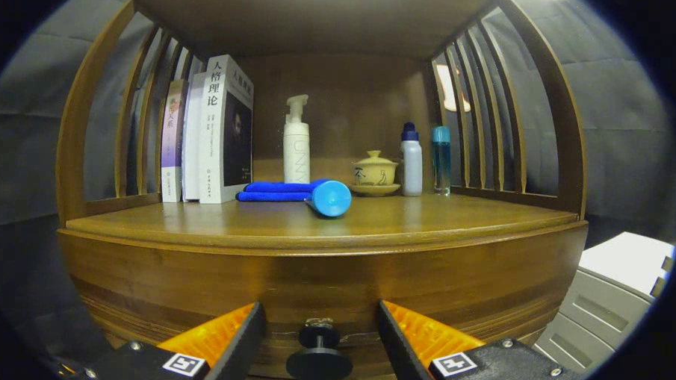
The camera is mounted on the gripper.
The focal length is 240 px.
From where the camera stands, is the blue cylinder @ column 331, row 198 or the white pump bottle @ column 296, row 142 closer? blue cylinder
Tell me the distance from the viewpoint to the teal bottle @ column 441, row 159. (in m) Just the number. 0.429
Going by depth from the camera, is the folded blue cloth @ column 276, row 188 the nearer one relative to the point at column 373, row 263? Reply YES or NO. NO
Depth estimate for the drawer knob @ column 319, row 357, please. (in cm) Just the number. 9.8
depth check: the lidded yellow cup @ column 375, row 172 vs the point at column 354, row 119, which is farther point at column 354, row 119
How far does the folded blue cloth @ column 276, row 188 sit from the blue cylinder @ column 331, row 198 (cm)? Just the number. 15.9
